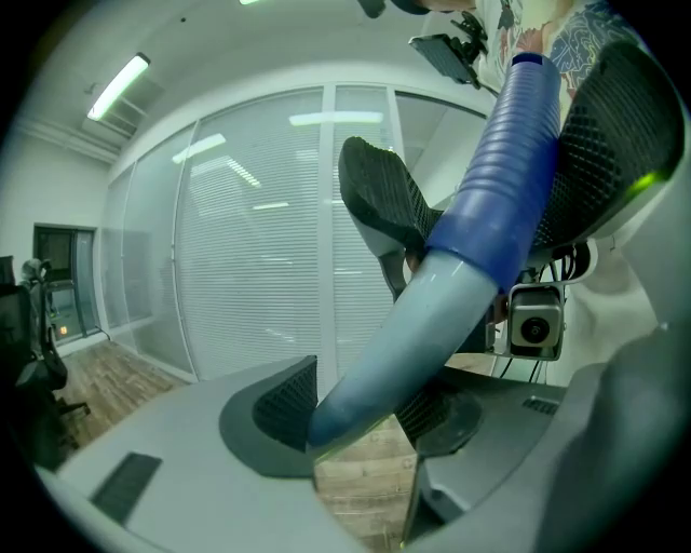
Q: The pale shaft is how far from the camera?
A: 0.06 meters
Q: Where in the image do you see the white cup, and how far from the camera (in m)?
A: No white cup in view, so I can't say.
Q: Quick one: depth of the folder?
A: I can't tell, because I don't see any folder.
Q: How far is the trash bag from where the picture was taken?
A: I can't see the trash bag here.
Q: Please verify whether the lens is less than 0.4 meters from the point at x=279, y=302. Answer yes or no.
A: no
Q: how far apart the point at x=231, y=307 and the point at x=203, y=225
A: 0.65 meters
